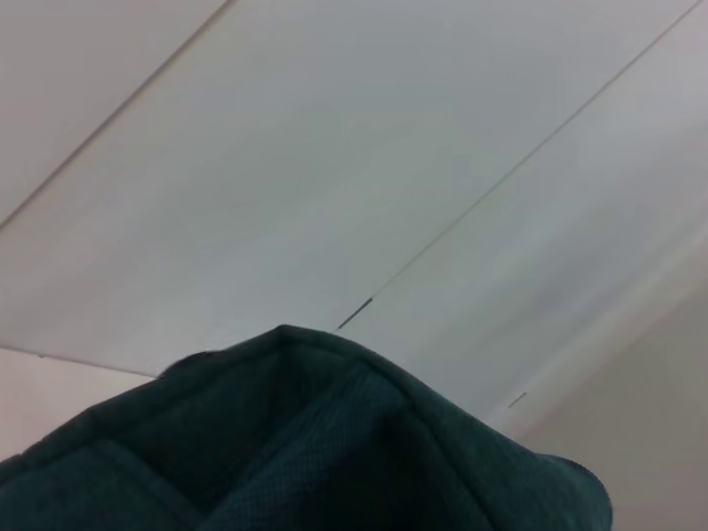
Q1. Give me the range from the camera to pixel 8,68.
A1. 33.4 cm.

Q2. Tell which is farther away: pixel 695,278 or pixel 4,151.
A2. Pixel 695,278.

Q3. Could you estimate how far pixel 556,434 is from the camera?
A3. 163.1 cm.

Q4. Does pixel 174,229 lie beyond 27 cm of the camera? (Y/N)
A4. Y.

